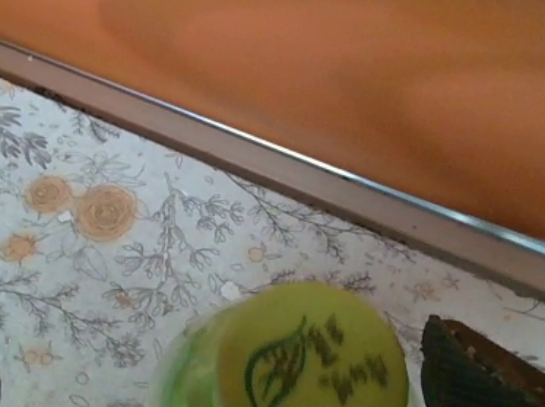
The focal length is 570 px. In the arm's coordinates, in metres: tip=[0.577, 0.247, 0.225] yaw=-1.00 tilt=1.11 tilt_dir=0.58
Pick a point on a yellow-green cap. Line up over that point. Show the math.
Yellow-green cap: pixel (314, 387)
Spot straight below the gripper: (209, 353)
Gap right in the picture ≈ 0.016 m
Gap up in the picture ≈ -0.009 m
Picture right, in the arm's axes = (cos(yaw), sin(yaw)) = (cos(-1.00), sin(-1.00)) = (0.540, -0.841)
Picture up, in the arm's axes = (-sin(yaw), cos(yaw)) = (0.841, 0.540)
Move = gap right × picture right + gap up × picture up = 0.016 × (0.540, -0.841) + (-0.009) × (0.841, 0.540) = (0.001, -0.018) m
Goal = tip + move = (0.577, 0.247) + (0.001, -0.018) = (0.578, 0.229) m
Length of the move = √(0.001² + (-0.018)²) = 0.018 m
Lined up before the move (within 0.02 m)? 0.018 < 0.02, so yes
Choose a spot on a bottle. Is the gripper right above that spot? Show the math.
Bottle: pixel (281, 406)
Spot straight below the gripper: (209, 353)
Gap right in the picture ≈ 0.010 m
Gap up in the picture ≈ -0.011 m
Picture right, in the arm's axes = (cos(yaw), sin(yaw)) = (cos(-1.00), sin(-1.00)) = (0.540, -0.841)
Picture up, in the arm's axes = (-sin(yaw), cos(yaw)) = (0.841, 0.540)
Move = gap right × picture right + gap up × picture up = 0.010 × (0.540, -0.841) + (-0.011) × (0.841, 0.540) = (-0.004, -0.014) m
Goal = tip + move = (0.577, 0.247) + (-0.004, -0.014) = (0.573, 0.233) m
Length of the move = √((-0.004)² + (-0.014)²) = 0.015 m
Lined up (within 0.02 m)? 0.015 < 0.02, so yes
